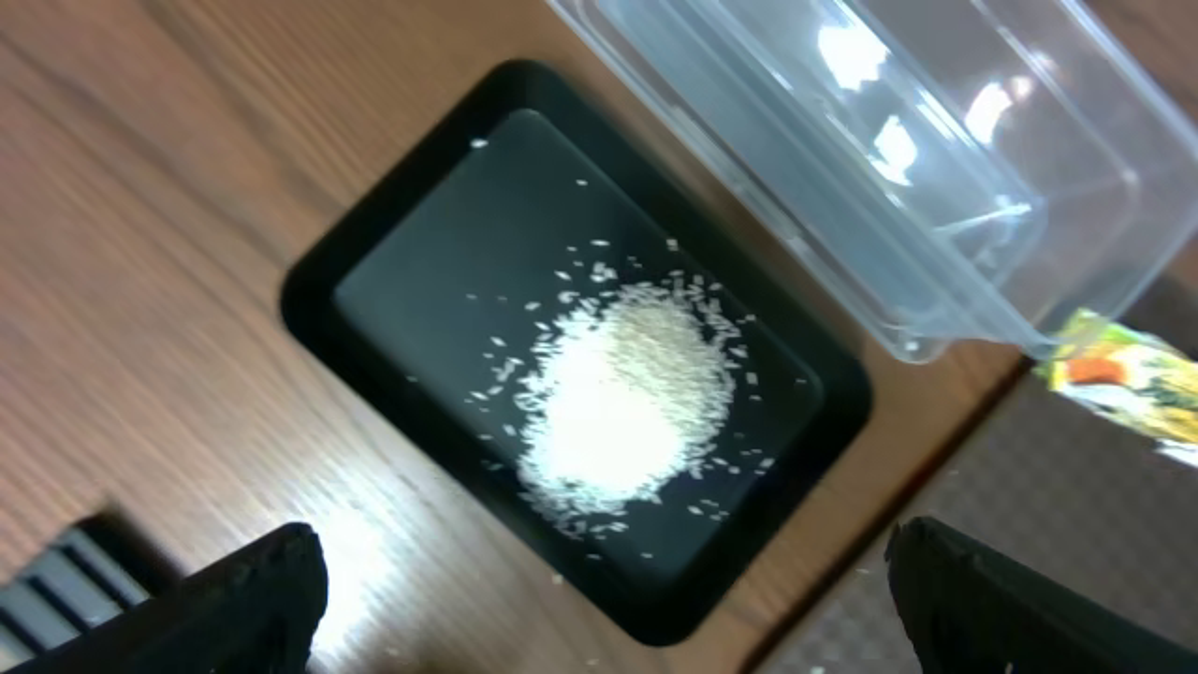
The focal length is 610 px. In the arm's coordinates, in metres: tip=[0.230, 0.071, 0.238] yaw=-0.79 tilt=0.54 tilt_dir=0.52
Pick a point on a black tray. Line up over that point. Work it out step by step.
Black tray: at (526, 180)
Spot straight below the gripper: (532, 424)
Offset right in the image ≈ -0.006 m
Offset up in the image ≈ 0.139 m
Image right, in the arm's axes = (cos(yaw), sin(yaw)) = (cos(-0.79), sin(-0.79)) = (0.704, -0.710)
Image up, in the arm's axes = (-sin(yaw), cos(yaw)) = (0.710, 0.704)
Move = offset right · image right + offset up · image up = -0.006 · (0.704, -0.710) + 0.139 · (0.710, 0.704) = (0.094, 0.102) m
Target = tip + move = (0.230, 0.071) + (0.094, 0.102) = (0.324, 0.173) m
Distance to move = √(0.094² + 0.102²) = 0.139 m
Lined up before the move (within 0.02 m)? 0.139 ≥ 0.02, so no
